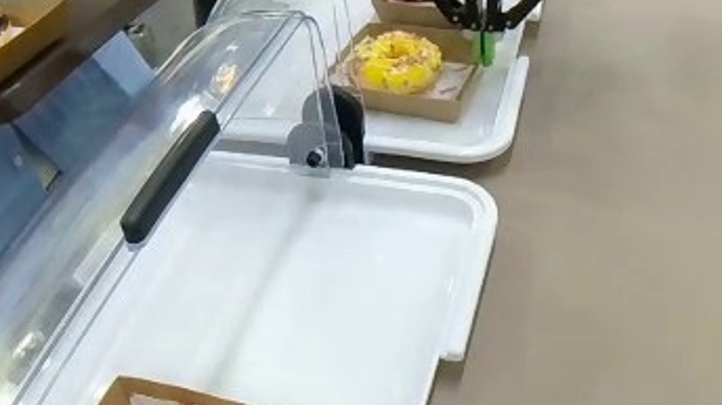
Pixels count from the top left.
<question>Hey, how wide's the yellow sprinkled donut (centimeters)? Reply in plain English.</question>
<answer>Maybe 8.8 cm.</answer>
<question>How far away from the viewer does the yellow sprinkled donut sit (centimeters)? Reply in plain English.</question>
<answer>Roughly 72.4 cm from the viewpoint.</answer>
